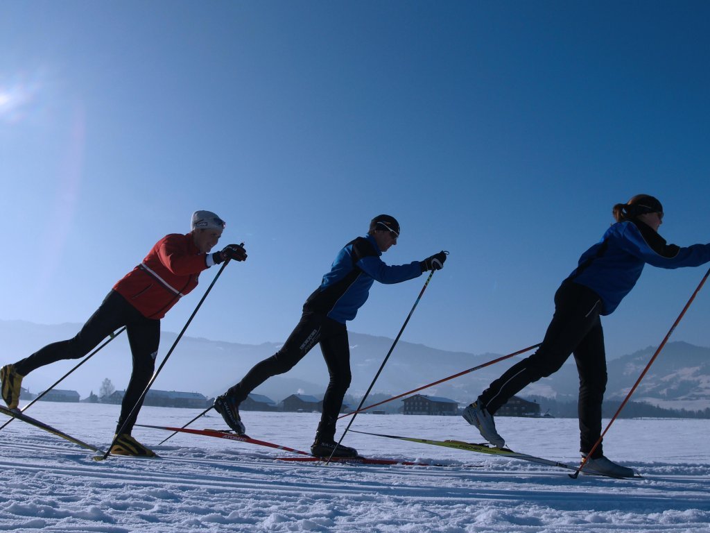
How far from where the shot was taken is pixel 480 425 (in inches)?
126

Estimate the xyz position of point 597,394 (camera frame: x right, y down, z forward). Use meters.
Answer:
(1.74, 0.92, 3.56)

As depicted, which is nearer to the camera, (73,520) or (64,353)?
(73,520)

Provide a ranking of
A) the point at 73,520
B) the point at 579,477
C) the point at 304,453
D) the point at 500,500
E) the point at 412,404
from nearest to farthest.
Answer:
the point at 73,520 < the point at 500,500 < the point at 579,477 < the point at 304,453 < the point at 412,404

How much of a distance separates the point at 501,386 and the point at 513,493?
882mm

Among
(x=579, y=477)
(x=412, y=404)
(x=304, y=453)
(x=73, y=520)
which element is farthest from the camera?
(x=412, y=404)

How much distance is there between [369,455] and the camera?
4324 millimetres

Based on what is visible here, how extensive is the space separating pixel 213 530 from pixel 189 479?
1004 mm

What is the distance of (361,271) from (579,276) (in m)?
1.66

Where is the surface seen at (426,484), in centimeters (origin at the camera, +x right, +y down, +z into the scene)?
(38, 115, 262)

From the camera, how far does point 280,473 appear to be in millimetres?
2811

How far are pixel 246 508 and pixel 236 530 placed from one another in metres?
0.30

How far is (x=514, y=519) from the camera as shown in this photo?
1.81m

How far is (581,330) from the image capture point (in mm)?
3318

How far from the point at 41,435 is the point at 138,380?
52.6 inches

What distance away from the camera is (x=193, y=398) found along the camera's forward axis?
49250 mm

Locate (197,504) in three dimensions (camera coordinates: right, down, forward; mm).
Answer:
(-580, 878, 1836)

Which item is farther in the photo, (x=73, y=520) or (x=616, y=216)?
(x=616, y=216)

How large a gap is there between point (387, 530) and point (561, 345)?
2.15m

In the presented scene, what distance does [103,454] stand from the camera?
3.14 m

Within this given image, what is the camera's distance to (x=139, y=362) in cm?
377

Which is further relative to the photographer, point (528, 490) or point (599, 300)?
point (599, 300)

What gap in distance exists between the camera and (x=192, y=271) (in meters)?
3.62
